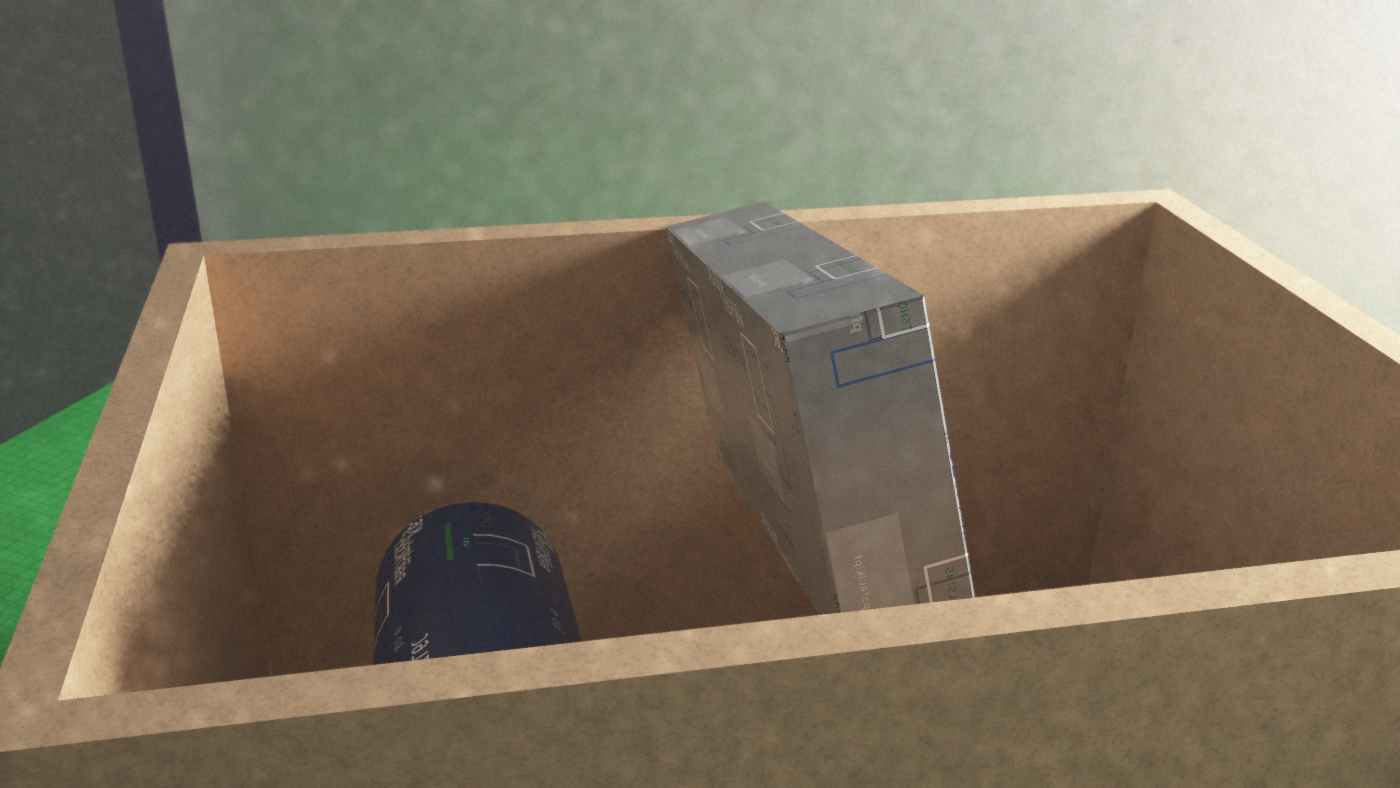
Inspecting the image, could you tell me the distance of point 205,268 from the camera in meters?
0.463

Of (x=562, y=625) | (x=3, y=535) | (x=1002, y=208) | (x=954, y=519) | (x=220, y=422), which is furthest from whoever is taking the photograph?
(x=3, y=535)

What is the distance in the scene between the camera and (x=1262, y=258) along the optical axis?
18.68 inches

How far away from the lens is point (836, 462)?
0.344m

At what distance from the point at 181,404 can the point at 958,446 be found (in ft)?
1.004

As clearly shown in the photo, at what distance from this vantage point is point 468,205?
0.838 m

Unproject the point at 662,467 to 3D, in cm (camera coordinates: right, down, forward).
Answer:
(-1.5, 2.9, 53.6)

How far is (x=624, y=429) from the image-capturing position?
0.525 metres

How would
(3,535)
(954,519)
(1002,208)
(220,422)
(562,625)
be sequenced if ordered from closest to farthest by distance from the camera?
(954,519)
(562,625)
(220,422)
(1002,208)
(3,535)

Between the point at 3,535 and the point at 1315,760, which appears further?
the point at 3,535

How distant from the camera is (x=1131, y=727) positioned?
30.1 centimetres

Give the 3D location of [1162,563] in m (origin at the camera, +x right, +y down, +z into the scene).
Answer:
(0.186, 0.068, 0.544)

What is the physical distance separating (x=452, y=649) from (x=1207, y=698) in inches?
7.69

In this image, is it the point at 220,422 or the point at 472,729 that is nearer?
the point at 472,729

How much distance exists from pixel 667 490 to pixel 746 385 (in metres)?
0.146

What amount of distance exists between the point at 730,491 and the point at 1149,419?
171 millimetres

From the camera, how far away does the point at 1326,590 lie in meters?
0.297

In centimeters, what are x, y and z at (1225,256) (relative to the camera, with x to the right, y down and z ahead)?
(18.8, -4.9, 48.4)

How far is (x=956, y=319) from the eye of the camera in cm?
53.3

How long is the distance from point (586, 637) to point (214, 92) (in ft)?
1.662

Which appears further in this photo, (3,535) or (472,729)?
(3,535)

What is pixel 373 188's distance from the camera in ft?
2.825

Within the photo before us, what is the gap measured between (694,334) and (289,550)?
178 millimetres
